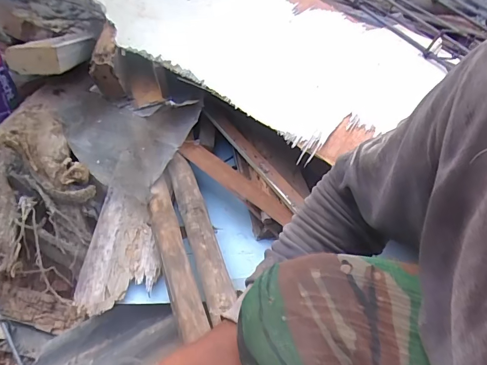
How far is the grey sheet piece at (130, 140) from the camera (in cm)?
86.3
